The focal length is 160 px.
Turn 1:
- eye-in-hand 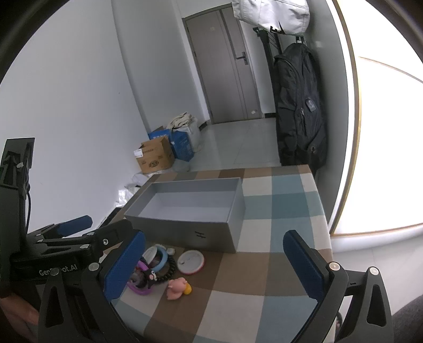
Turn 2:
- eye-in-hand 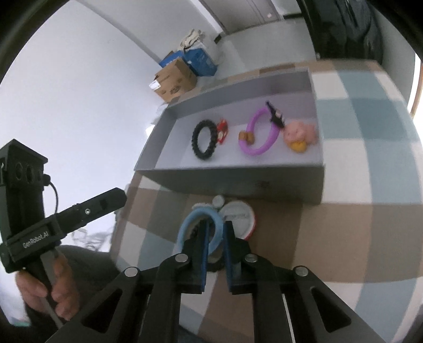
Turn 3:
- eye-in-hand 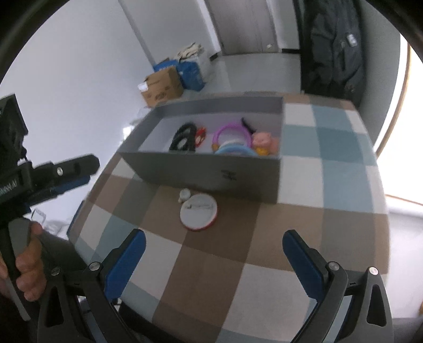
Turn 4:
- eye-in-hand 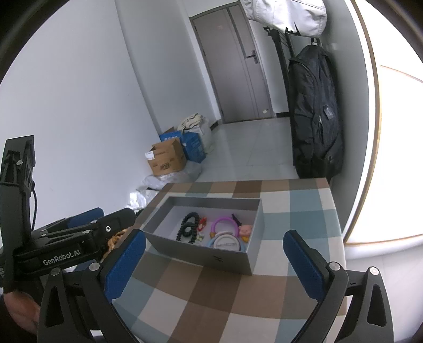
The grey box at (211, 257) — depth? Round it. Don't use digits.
nineteen centimetres
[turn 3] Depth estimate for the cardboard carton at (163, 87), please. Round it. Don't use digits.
one hundred centimetres
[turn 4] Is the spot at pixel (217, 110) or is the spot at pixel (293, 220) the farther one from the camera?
the spot at pixel (217, 110)
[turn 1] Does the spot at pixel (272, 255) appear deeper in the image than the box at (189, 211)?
no
